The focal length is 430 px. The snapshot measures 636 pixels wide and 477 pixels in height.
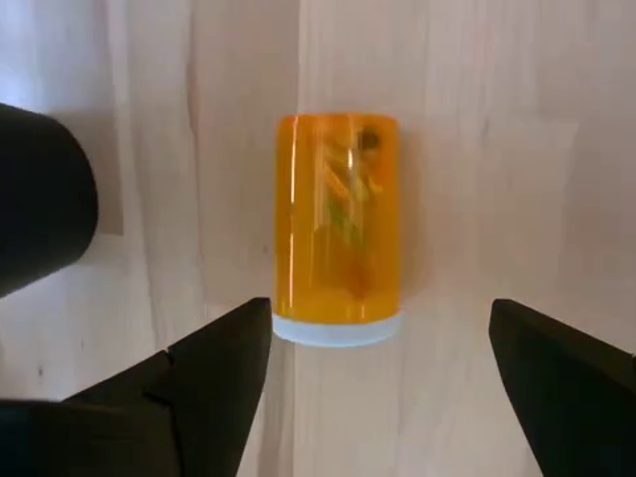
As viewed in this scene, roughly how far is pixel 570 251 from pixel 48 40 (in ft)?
0.756

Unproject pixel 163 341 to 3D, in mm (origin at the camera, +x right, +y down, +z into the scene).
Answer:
(-73, 48, 203)

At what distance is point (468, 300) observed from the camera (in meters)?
0.145

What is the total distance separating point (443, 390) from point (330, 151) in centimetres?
9.6

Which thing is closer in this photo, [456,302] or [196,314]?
[456,302]

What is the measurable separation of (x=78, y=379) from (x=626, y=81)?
27.2cm

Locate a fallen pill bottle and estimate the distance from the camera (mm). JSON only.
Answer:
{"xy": [338, 228], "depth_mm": 120}

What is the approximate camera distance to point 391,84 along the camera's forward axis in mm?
142

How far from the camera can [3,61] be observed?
0.688 feet

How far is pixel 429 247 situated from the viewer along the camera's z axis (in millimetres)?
146

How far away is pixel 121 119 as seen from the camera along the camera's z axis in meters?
0.188

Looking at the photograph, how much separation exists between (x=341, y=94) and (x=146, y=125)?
88 mm

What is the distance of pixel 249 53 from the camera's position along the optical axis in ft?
0.523

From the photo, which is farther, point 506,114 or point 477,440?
point 477,440

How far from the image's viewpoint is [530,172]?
13.0 centimetres

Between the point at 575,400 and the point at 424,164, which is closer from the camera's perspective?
the point at 575,400

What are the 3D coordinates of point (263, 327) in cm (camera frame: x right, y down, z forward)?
(-1.3, 2.1, 10.1)

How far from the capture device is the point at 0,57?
8.27 inches
